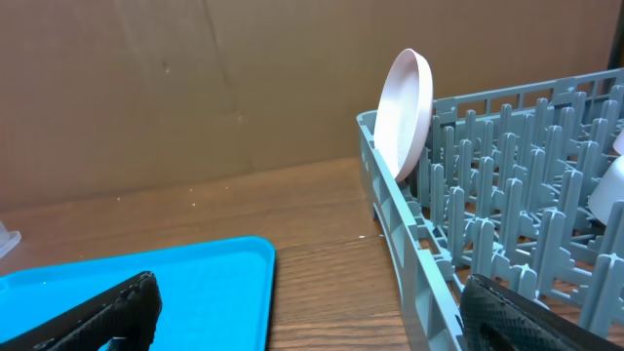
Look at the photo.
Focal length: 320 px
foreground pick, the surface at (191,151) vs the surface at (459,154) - The surface at (459,154)
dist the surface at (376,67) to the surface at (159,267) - 46.4 centimetres
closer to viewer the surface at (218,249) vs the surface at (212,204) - The surface at (218,249)
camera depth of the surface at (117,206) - 62.0 centimetres
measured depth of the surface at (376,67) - 55.4 centimetres
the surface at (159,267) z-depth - 41.3 centimetres
